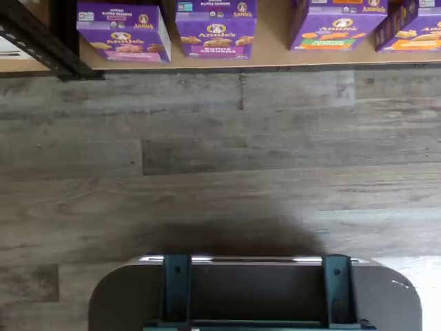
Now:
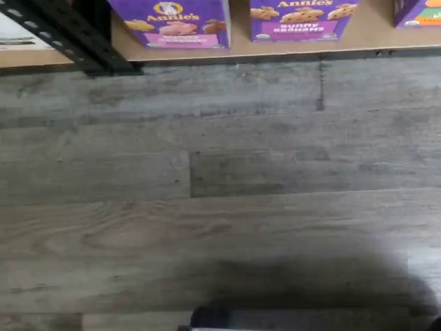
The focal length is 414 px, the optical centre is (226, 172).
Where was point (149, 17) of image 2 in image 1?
[108, 41]
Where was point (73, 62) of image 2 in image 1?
[49, 69]
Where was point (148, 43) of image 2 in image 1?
[108, 57]
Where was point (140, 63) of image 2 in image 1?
[102, 71]
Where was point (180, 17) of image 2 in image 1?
[130, 41]
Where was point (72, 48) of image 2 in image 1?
[50, 60]
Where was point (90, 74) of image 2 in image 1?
[62, 79]
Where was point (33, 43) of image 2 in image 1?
[19, 54]
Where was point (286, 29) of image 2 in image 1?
[209, 50]
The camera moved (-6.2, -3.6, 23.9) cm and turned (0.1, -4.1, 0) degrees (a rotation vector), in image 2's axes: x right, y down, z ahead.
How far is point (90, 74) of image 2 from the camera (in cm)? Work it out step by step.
Match in image 1: (62, 79)
Lens distortion: small
Without the rotation = (62, 79) rotated by (-0.1, 4.1, 0) degrees = (95, 82)
Disparity in y = 82 - 74 = 8 px, too small to triangulate
Depth by eye ~ 75.9 cm
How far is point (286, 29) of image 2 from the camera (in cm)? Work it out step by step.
Match in image 1: (209, 50)
Lens distortion: small
Without the rotation = (209, 50) rotated by (-0.1, 4.1, 0) degrees = (239, 51)
Disparity in x = 239 - 286 = -47 px
Pixels from centre = 239 - 226 = 13 px
Depth = (focal length * move right - pixels from centre * move ahead) / disparity = (414 * (-6.2) - 13 * 23.9) / (-47) = (-2566.8 - 310.7) / (-47) = -2877.5 / (-47) = 61.2 cm
